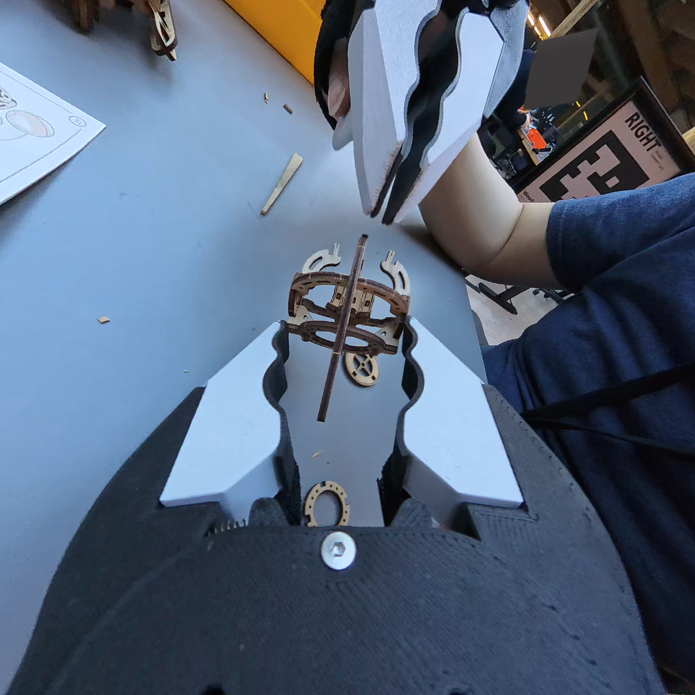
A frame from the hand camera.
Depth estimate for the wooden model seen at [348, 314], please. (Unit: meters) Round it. 0.11 m or so.
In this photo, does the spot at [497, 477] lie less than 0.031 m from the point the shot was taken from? No.
